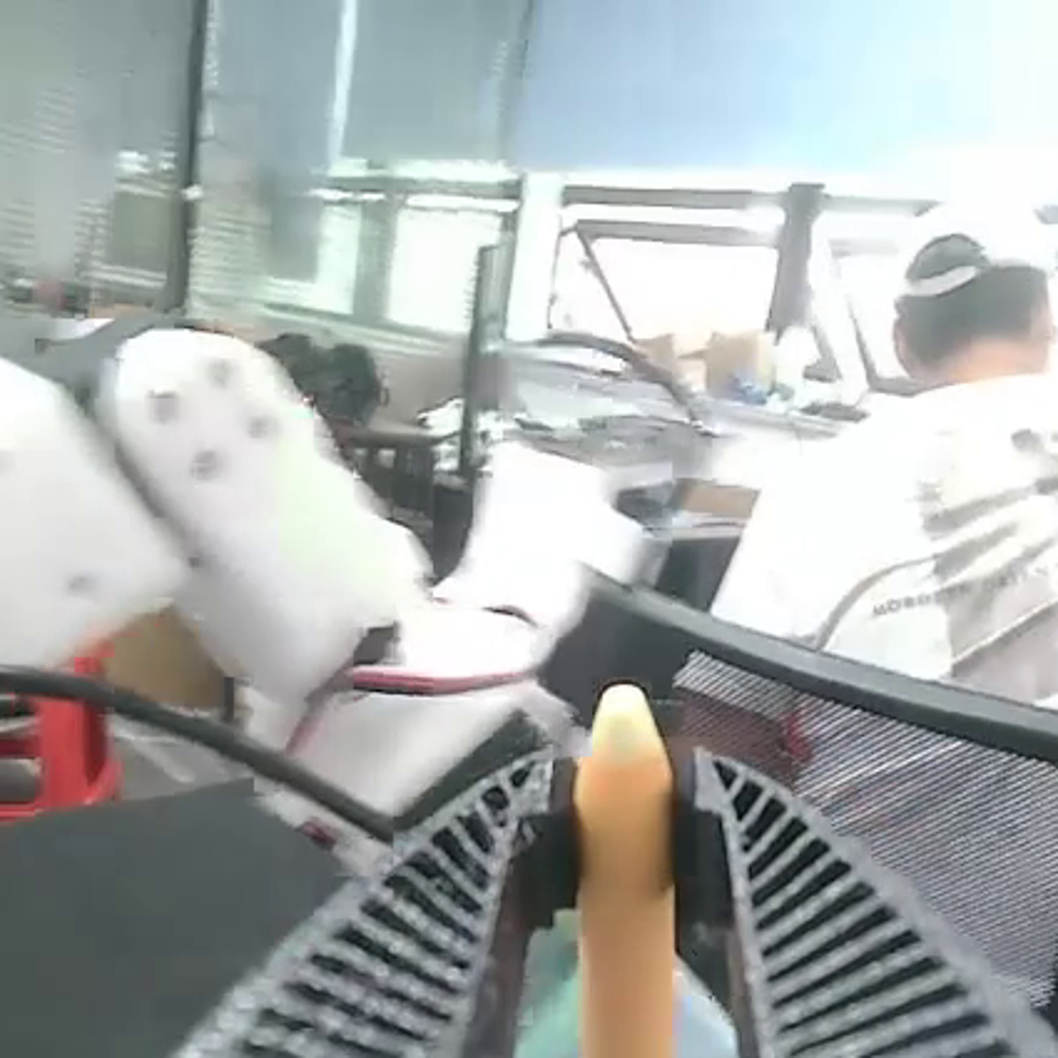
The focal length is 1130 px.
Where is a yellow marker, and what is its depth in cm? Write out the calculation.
Location: (626, 777)
Endpoints: (581, 940), (673, 939)
Apparent span = √((673 - 581)² + (940 - 939)²) = 92 px
Real span ≈ 1.1 cm
Distance from the camera = focal length × real span / apparent span = 1130 × 1.1 / 92 = 13.5 cm
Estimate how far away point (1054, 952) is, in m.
0.647
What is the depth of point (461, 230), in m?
3.604
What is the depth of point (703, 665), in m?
0.736
